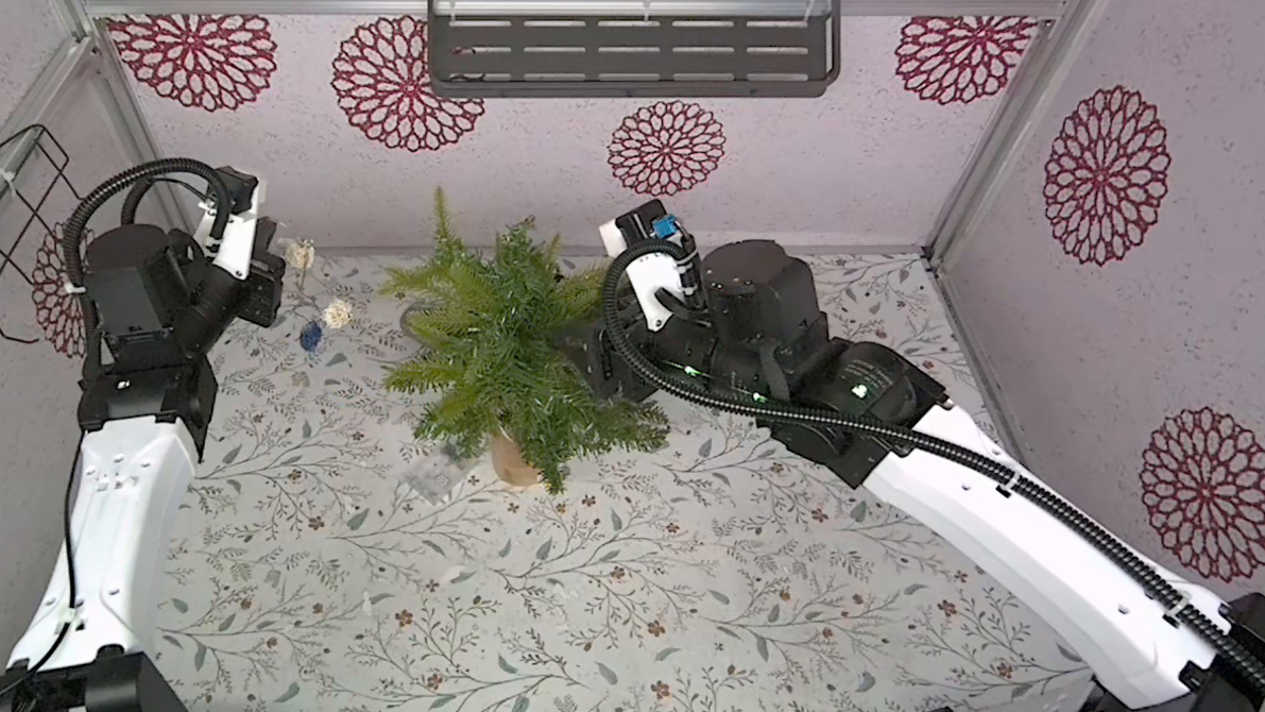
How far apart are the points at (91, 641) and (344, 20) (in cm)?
79.4
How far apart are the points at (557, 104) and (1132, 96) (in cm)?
67.5
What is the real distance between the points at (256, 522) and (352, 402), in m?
0.196
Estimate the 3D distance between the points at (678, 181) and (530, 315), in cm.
52.7
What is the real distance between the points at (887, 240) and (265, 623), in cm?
105.8
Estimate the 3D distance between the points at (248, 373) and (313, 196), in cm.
28.6
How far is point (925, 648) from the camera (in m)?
0.858
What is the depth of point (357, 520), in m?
0.959
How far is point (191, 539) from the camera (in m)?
0.943
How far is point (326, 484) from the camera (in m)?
0.985
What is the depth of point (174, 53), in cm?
101.4
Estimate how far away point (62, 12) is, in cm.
93.1
